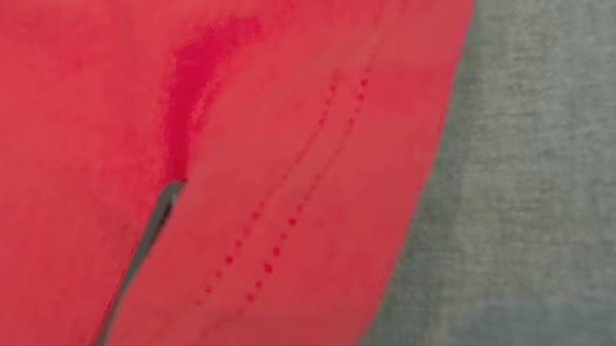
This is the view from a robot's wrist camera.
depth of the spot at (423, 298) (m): 0.102
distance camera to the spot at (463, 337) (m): 0.099
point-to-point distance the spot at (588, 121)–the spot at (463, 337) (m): 0.045
